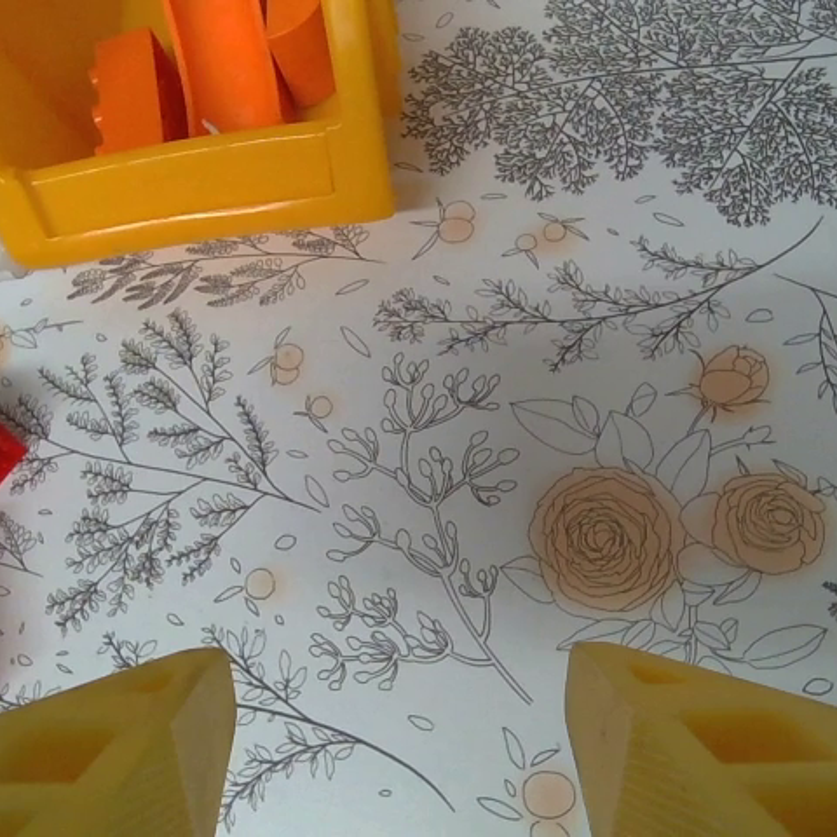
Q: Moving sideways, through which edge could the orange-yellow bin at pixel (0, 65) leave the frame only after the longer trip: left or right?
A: right
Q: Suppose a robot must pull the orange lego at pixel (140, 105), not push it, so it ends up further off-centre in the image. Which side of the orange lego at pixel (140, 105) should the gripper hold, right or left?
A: left
